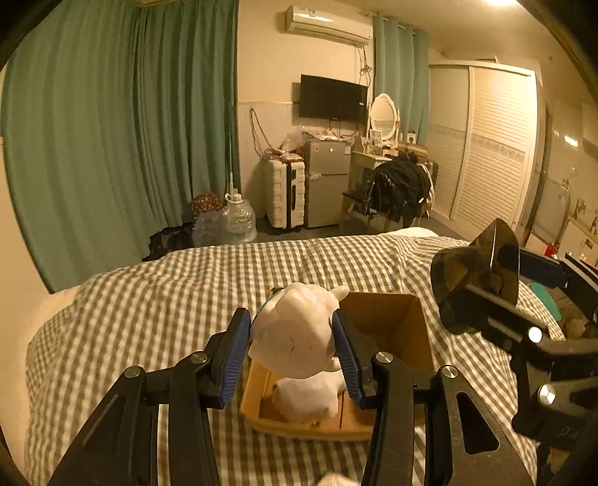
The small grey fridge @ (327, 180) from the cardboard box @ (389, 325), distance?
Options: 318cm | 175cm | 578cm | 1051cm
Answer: 175cm
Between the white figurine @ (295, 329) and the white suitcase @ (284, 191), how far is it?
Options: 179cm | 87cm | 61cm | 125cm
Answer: 179cm
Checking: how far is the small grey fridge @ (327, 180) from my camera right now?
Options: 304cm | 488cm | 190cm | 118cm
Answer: 190cm
